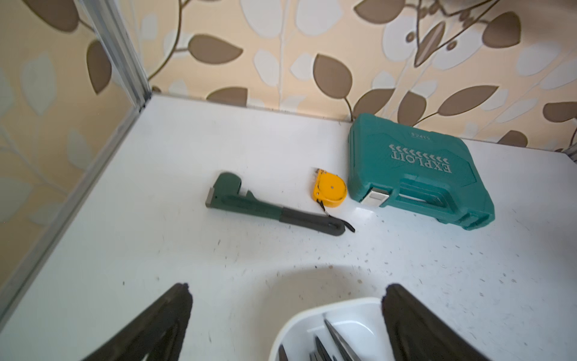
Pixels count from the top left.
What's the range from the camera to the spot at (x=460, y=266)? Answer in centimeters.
33.0 centimeters
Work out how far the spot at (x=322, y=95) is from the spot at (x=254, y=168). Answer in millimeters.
244 millimeters
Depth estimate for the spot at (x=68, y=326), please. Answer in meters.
0.223 meters
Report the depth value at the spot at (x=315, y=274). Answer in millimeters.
291 millimeters
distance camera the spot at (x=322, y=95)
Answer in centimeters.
47.9 centimeters
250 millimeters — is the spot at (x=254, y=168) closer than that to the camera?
No
